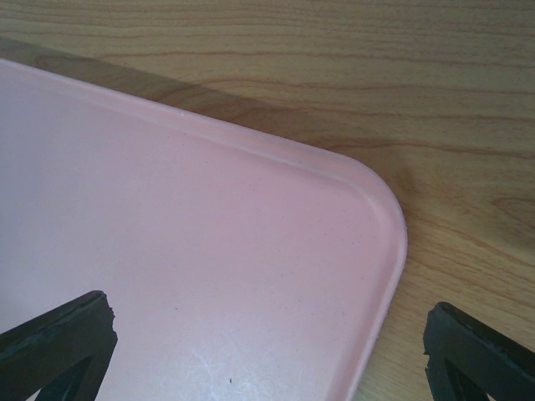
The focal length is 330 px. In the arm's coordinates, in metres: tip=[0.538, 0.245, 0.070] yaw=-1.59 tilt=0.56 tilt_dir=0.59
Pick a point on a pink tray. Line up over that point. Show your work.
Pink tray: pixel (244, 250)
Going straight down, the gripper lands at: (312, 277)
Offset right in the image ≈ -0.032 m
Offset up in the image ≈ 0.010 m
Image right, in the arm's axes = (cos(yaw), sin(yaw)) = (cos(-1.59), sin(-1.59)) = (-0.019, -1.000)
Image up, in the arm's axes = (-sin(yaw), cos(yaw)) = (1.000, -0.019)
Move = offset right × image right + offset up × image up = -0.032 × (-0.019, -1.000) + 0.010 × (1.000, -0.019) = (0.011, 0.032) m
New position = tip + move = (0.538, 0.245) + (0.011, 0.032) = (0.549, 0.277) m
Length of the move = √(0.011² + 0.032²) = 0.034 m
Lined up to begin with (within 0.02 m)? 0.034 ≥ 0.02, so no
